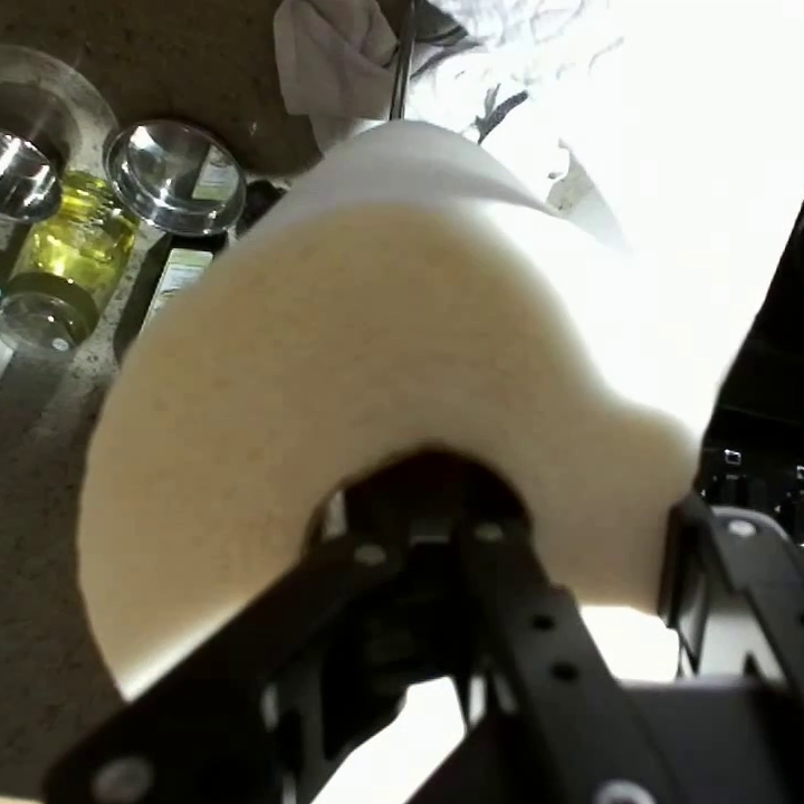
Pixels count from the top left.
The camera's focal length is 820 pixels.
From where this photo was taken, how far away is the steel bowl near (171, 169)?
78.3 cm

The steel bowl near (171, 169) less wide than 8 cm? (yes/no)
no

